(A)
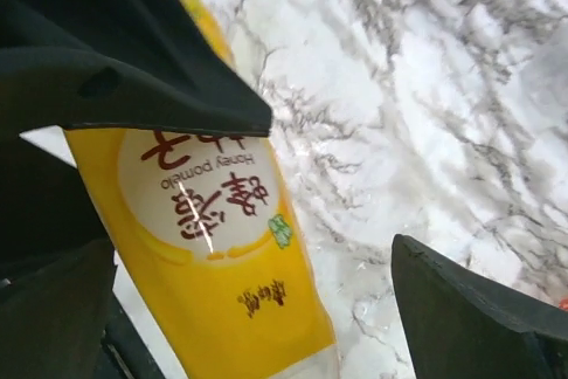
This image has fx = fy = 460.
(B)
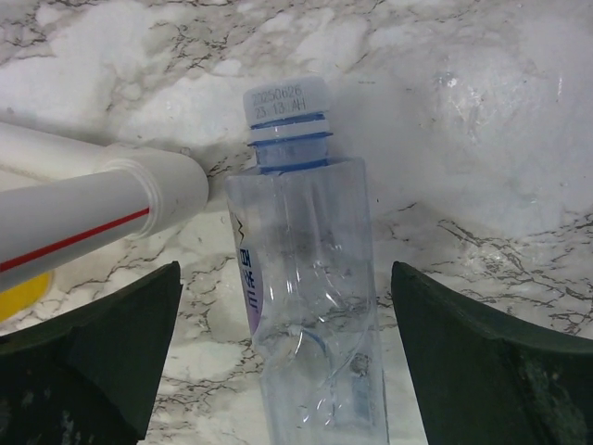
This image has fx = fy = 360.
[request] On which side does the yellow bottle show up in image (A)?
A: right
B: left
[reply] B
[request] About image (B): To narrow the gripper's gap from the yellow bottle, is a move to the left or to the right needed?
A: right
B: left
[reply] B
